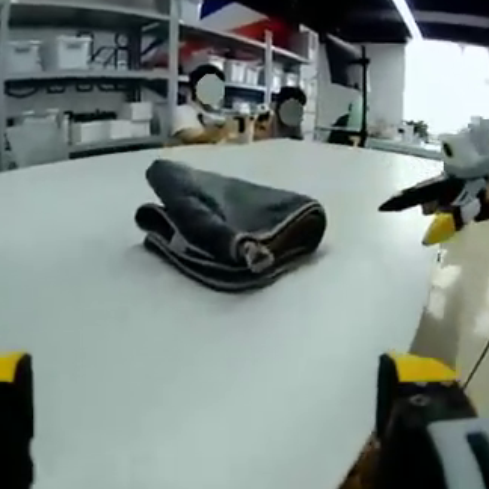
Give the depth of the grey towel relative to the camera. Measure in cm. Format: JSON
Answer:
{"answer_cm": 29.4}
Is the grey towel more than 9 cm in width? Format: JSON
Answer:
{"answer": true}
